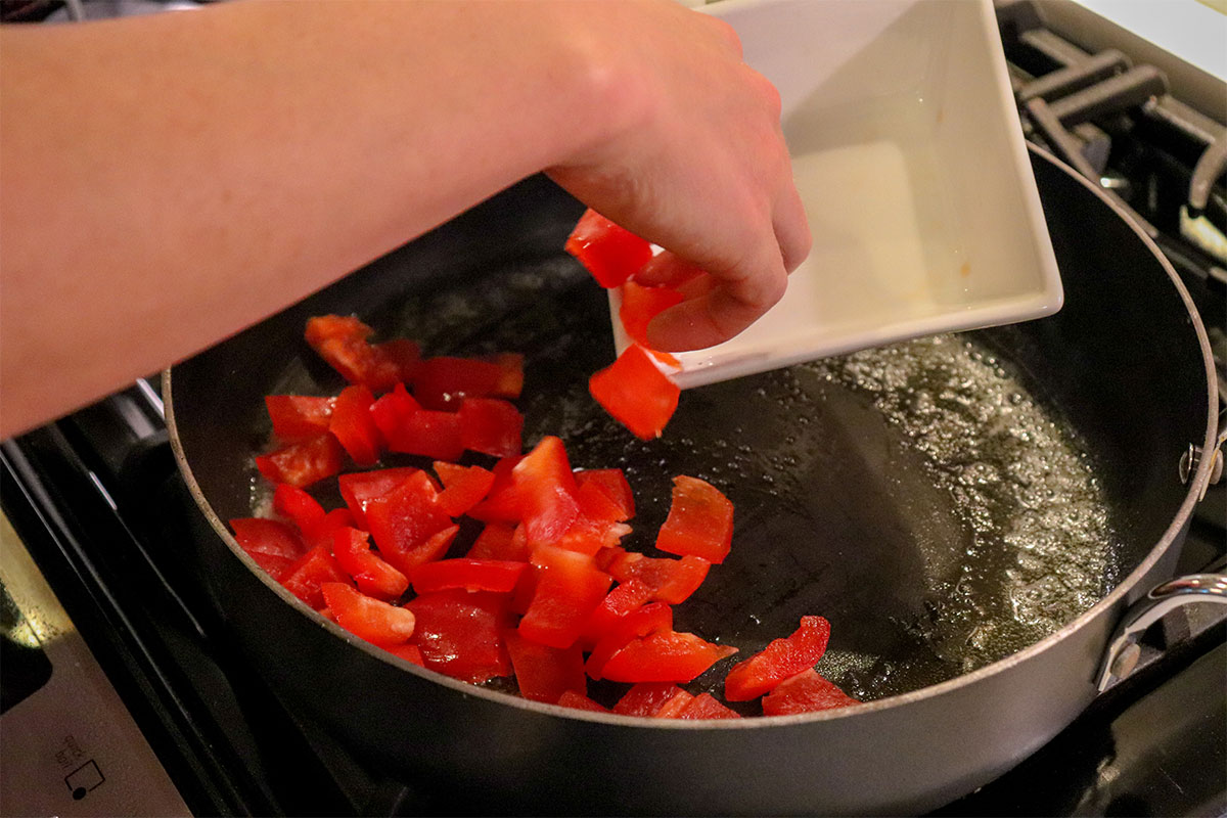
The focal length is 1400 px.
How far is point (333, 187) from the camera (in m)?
0.29
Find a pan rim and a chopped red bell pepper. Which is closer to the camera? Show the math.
Pan rim: at (847, 711), depth ≈ 34.6 cm
Chopped red bell pepper: at (664, 657), depth ≈ 42.7 cm
Comparison: 34.6 < 42.7
Closer: pan rim
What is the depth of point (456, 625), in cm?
44.3
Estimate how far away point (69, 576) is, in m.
0.44
